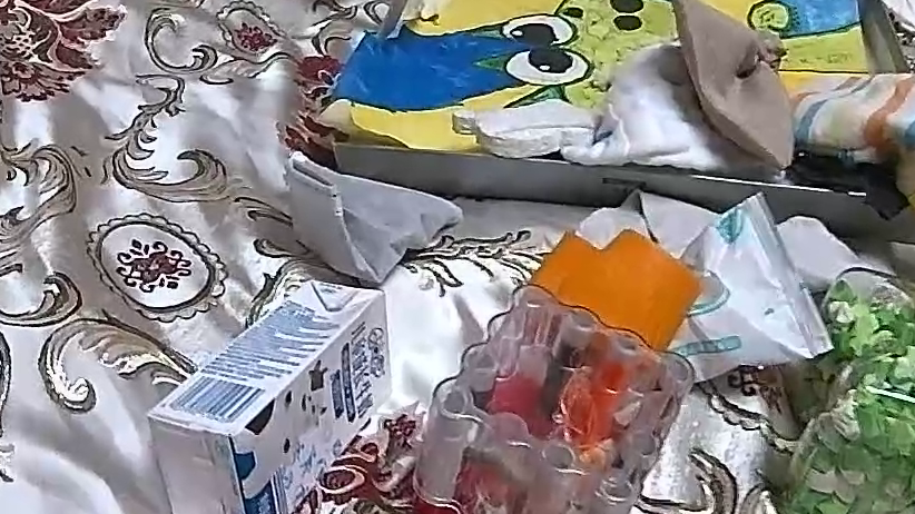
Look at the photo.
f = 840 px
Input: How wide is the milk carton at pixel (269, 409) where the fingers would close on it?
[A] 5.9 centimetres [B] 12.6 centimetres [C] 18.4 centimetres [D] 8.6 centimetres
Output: [A] 5.9 centimetres
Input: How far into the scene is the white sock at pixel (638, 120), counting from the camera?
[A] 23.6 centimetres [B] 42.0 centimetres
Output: [B] 42.0 centimetres
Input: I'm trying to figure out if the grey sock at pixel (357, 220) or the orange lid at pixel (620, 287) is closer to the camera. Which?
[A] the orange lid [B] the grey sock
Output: [A] the orange lid
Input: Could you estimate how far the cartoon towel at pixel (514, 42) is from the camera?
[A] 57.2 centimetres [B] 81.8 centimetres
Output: [A] 57.2 centimetres
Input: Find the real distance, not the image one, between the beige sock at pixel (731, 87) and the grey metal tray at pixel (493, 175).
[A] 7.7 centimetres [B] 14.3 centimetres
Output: [B] 14.3 centimetres
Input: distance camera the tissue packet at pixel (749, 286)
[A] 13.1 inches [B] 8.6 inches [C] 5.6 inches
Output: [A] 13.1 inches
